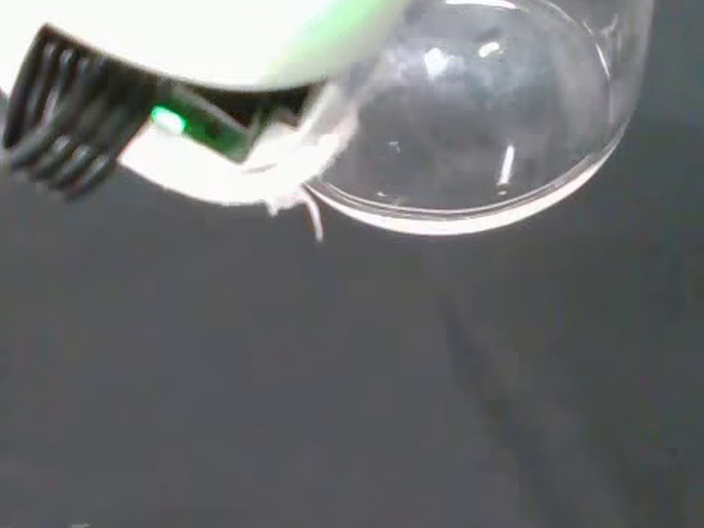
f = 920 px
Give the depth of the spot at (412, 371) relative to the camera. 30.1 centimetres
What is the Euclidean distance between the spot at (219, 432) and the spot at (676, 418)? 14.1 centimetres
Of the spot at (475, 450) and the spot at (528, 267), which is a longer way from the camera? The spot at (528, 267)
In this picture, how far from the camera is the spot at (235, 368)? 31.3 centimetres
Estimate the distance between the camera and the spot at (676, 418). 27.5 centimetres
